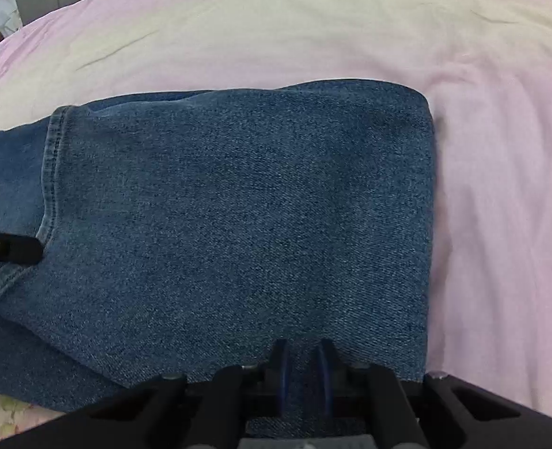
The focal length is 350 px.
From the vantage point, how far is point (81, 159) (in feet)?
0.722

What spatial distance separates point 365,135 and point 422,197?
4.4 cm

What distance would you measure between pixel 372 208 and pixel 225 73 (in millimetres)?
184

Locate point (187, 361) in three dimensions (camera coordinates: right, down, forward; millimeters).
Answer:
(-38, 56, 137)

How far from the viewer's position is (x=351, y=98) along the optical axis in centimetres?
18.3

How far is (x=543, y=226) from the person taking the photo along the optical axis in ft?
0.451

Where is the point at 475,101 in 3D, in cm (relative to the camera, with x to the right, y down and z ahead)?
(12.8, -8.6, 19.6)

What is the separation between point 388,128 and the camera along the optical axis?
0.171m

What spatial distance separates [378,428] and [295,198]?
0.111 m

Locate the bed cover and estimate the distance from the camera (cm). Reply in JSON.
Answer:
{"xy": [547, 185], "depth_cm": 14.7}

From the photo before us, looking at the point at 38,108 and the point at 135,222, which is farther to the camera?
the point at 38,108

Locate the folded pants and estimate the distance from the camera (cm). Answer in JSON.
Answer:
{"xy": [240, 213], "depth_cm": 15.8}

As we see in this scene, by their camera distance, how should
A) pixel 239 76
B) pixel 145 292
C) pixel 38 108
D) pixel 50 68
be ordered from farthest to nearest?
pixel 50 68, pixel 38 108, pixel 239 76, pixel 145 292

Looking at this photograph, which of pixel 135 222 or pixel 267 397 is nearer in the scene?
pixel 267 397

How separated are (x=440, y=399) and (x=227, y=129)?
156mm

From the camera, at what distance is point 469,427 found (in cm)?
5.4

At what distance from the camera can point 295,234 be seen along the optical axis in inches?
5.89

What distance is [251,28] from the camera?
30.9 cm

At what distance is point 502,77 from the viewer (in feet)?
0.682
